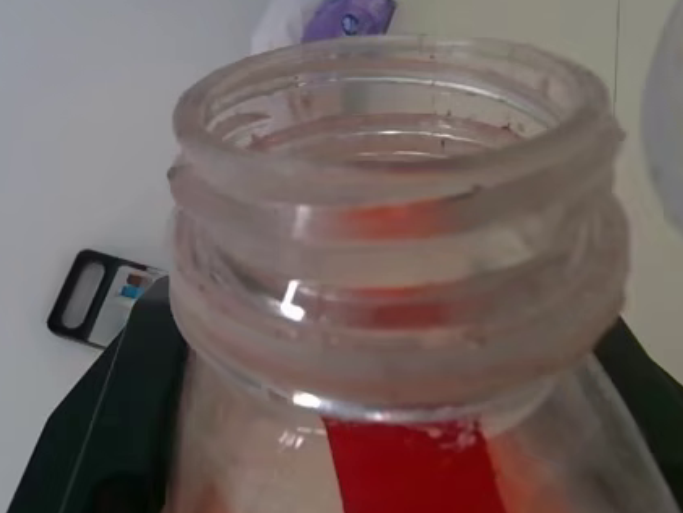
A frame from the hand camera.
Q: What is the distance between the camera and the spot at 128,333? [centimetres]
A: 7.3 centimeters.
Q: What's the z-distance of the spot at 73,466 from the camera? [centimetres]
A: 6.1 centimeters.
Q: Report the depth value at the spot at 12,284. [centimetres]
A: 52.1 centimeters.
